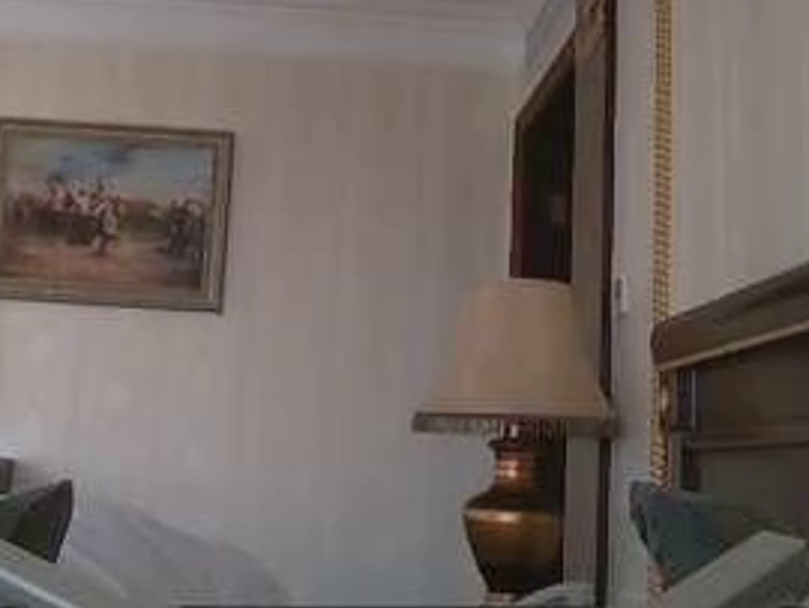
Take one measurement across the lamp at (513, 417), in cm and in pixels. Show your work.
Real span ≈ 53.9 cm
Opposite edges: (470, 300), (562, 550)
Span in the image = sqrt((562 - 470)^2 + (550 - 300)^2) = 266 px
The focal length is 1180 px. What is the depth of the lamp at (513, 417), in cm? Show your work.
Distance = focal length * real span / span in the image = 1180 * 53.9 / 266 = 239.1 cm
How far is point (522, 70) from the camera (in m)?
3.92
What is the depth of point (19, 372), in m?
3.72
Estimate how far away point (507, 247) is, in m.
3.81
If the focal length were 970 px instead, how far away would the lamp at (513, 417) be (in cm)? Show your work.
Distance = focal length * real span / span in the image = 970 * 53.9 / 266 = 196.6 cm
